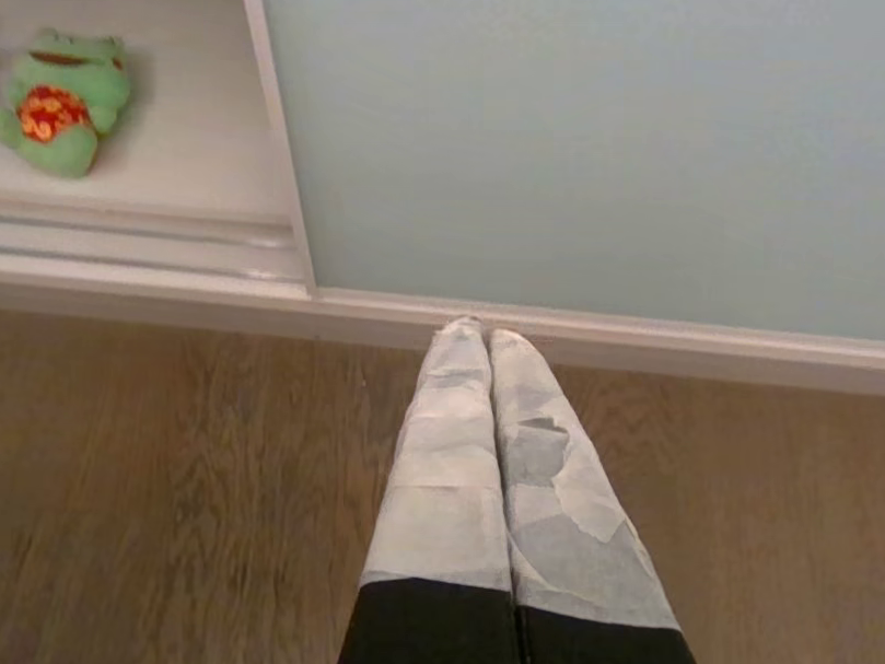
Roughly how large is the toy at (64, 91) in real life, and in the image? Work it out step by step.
Physical size: about 15.3 cm
Endpoints: (26, 161), (94, 38)
Size in the image = sqrt((94 - 26)^2 + (161 - 38)^2) = 141 px
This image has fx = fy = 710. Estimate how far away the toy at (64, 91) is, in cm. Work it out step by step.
Distance = focal length * physical size / size in the image = 710 * 15.3 / 141 = 77.0 cm
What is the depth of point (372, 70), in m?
0.467
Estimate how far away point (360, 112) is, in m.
0.500
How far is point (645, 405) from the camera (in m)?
0.754
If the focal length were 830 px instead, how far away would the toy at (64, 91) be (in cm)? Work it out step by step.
Distance = focal length * physical size / size in the image = 830 * 15.3 / 141 = 90.1 cm
